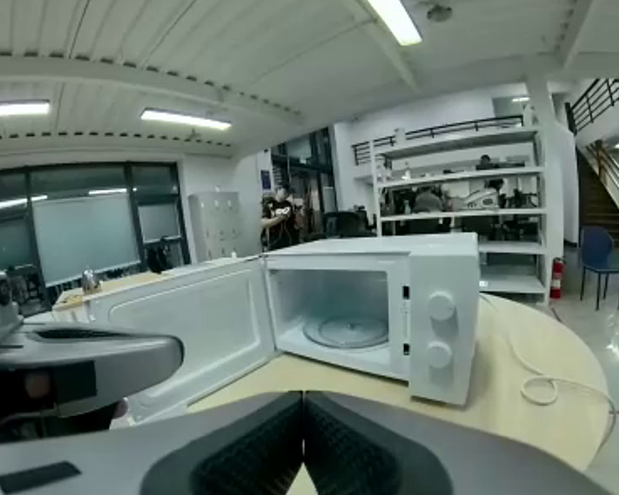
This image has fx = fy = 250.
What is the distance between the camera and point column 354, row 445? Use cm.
6.9
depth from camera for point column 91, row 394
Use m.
0.088
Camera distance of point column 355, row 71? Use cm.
288.2
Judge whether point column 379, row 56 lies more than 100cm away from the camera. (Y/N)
Y
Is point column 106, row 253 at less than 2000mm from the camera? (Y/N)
N
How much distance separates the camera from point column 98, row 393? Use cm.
9.1
